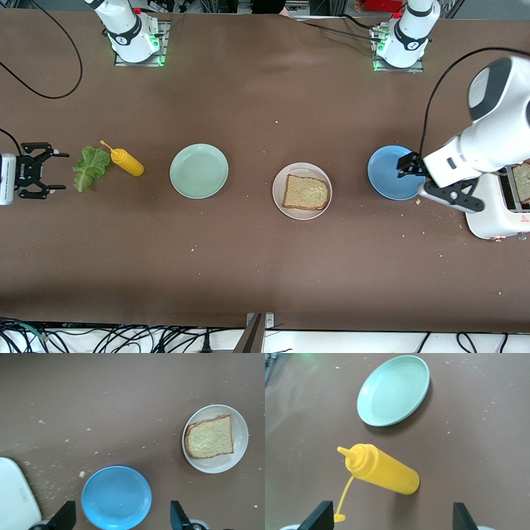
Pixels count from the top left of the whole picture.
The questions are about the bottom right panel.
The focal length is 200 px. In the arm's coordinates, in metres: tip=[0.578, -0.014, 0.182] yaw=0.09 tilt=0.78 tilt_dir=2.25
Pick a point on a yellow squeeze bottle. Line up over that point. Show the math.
Yellow squeeze bottle: pixel (384, 469)
Going straight down, the gripper lands at: (459, 523)
Error right in the picture ≈ -0.063 m
Error up in the picture ≈ 0.063 m
Picture right, in the arm's axes = (cos(yaw), sin(yaw)) = (cos(0.09), sin(0.09)) = (0.996, 0.090)
Picture up, in the arm's axes = (-sin(yaw), cos(yaw)) = (-0.090, 0.996)
Move = error right × picture right + error up × picture up = -0.063 × (0.996, 0.090) + 0.063 × (-0.090, 0.996) = (-0.068, 0.057) m
New position = tip + move = (0.578, -0.014) + (-0.068, 0.057) = (0.510, 0.043) m
Distance to move = √((-0.068)² + 0.057²) = 0.089 m
Lined up already (within 0.02 m)? 0.089 ≥ 0.02, so no
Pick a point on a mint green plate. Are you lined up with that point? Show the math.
Mint green plate: pixel (394, 390)
Going straight down, the gripper lands at: (459, 523)
Error right in the picture ≈ -0.121 m
Error up in the picture ≈ 0.308 m
Picture right, in the arm's axes = (cos(yaw), sin(yaw)) = (cos(0.09), sin(0.09)) = (0.996, 0.090)
Picture up, in the arm's axes = (-sin(yaw), cos(yaw)) = (-0.090, 0.996)
Move = error right × picture right + error up × picture up = -0.121 × (0.996, 0.090) + 0.308 × (-0.090, 0.996) = (-0.148, 0.296) m
New position = tip + move = (0.578, -0.014) + (-0.148, 0.296) = (0.430, 0.282) m
Distance to move = √((-0.148)² + 0.296²) = 0.331 m
Lined up (within 0.02 m)? 0.331 ≥ 0.02, so no
